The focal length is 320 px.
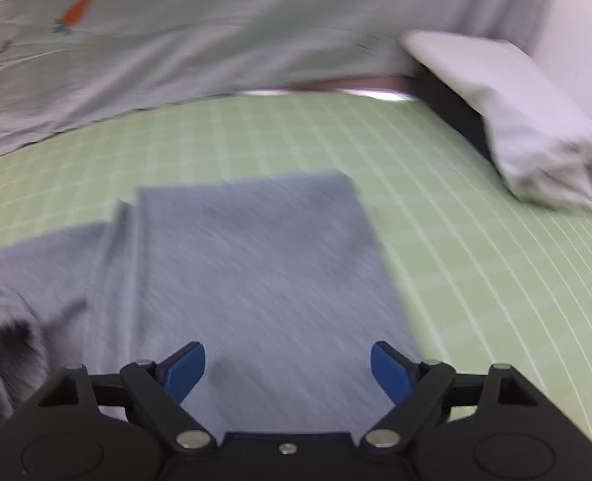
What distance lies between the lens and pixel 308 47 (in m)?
0.431

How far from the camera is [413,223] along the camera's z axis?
0.276 meters

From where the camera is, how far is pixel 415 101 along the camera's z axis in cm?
51.0

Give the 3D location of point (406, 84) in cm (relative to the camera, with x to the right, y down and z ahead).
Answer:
(19.7, -28.1, 50.0)

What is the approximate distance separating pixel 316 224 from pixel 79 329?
0.187 meters

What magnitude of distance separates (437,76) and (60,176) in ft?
1.701

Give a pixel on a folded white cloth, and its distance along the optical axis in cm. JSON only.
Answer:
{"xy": [513, 117], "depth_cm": 29.4}

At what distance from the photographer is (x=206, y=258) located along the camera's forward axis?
0.216m

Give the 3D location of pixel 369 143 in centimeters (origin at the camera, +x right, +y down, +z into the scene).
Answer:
(8.8, -11.8, 37.1)

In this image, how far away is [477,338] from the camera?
7.80 inches

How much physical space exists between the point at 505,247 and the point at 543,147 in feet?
0.442

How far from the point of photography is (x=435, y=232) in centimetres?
27.1

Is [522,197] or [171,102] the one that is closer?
[522,197]

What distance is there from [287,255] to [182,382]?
135 mm

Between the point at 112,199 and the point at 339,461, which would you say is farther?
the point at 112,199

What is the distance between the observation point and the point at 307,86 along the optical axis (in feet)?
1.561

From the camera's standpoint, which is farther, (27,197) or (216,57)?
(216,57)

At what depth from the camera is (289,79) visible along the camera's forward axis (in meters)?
0.459
